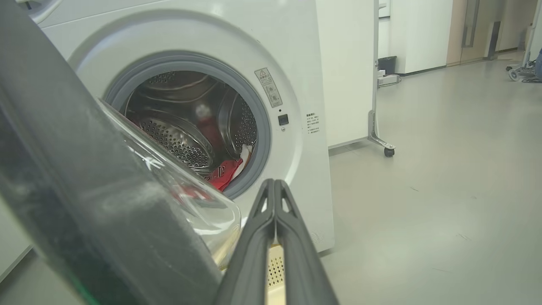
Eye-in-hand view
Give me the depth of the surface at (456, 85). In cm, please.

215.5

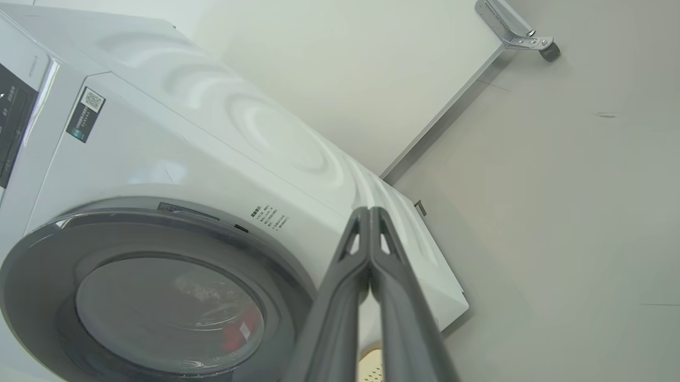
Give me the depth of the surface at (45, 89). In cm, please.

32.9

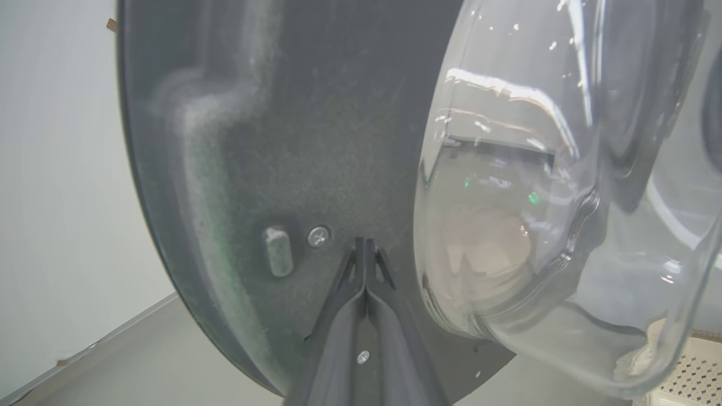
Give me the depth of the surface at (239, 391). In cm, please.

48.0

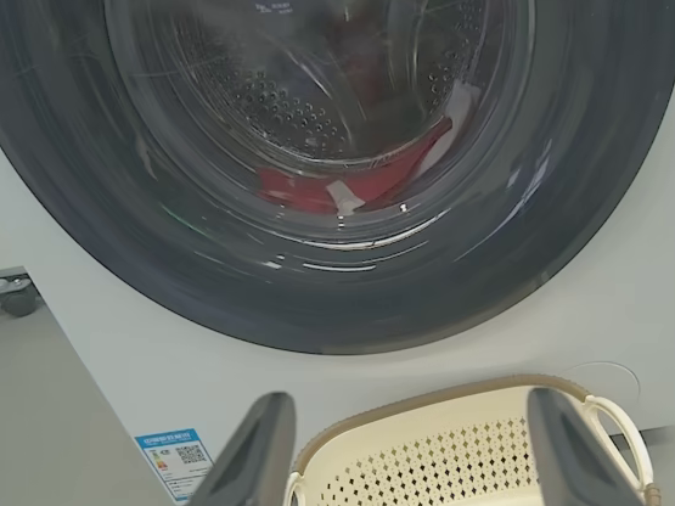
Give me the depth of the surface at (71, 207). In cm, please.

46.9

